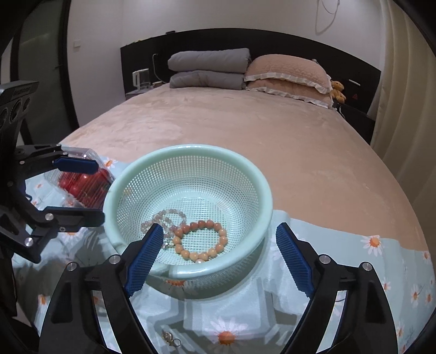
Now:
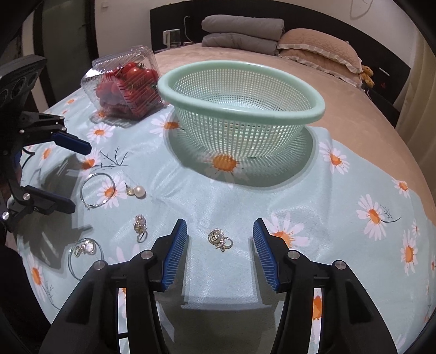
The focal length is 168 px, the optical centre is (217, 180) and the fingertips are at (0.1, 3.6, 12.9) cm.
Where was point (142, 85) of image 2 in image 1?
[97, 190]
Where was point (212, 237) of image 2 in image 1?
[163, 336]
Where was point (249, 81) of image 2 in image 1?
[200, 166]
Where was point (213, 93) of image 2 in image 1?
[165, 182]
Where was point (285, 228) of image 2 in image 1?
[230, 328]
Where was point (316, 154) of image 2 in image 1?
[266, 252]
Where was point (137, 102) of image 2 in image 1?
[95, 207]
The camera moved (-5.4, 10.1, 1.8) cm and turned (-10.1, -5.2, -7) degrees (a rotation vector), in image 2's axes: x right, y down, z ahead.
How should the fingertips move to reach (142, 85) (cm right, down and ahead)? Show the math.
Match in image 1: (97, 190)
Lens distortion: too large to triangulate
Depth by eye: about 20.9 cm
Right of the camera: about -11.4 cm
Down from the camera: about -14.6 cm
Offset = (right, down, depth) - fingertips = (-11.4, -14.6, 20.9) - (0.1, 3.6, 12.9) = (-11.5, -18.2, 8.0) cm
Would closing now pinch that exact spot? no
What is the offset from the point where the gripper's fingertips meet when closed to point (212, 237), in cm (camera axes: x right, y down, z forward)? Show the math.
Match in image 1: (163, 336)
Lens distortion: too large to triangulate
Depth by eye: about 13.2 cm
Right of the camera: about -0.4 cm
Down from the camera: about 4.7 cm
Offset = (right, down, depth) - fingertips = (-0.4, 4.7, 13.2) - (0.1, 3.6, 12.9) = (-0.5, 1.1, 0.3) cm
Would closing now pinch that exact spot? maybe
